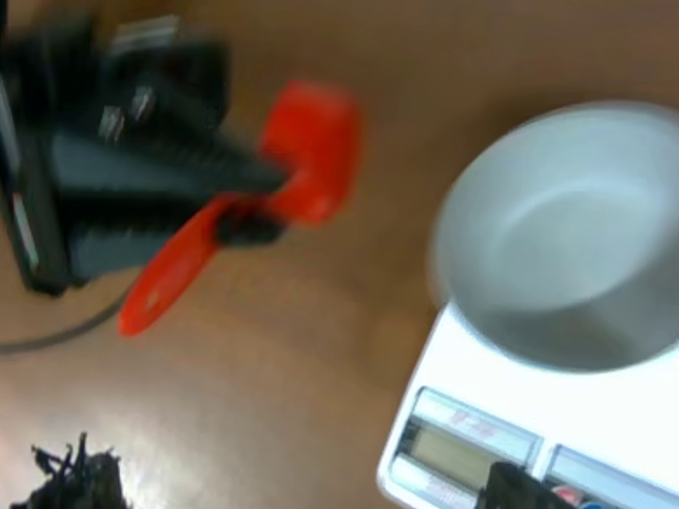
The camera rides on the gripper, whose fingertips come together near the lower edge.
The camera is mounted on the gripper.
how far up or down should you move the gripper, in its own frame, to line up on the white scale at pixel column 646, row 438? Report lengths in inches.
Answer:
3.8 in down.
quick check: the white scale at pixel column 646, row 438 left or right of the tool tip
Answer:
Right.
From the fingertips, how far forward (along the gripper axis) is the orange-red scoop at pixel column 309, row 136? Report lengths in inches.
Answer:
5.5 in.
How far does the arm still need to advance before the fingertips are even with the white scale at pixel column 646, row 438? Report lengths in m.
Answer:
0.125 m.
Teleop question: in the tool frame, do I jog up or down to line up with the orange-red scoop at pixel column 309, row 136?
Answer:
Up.
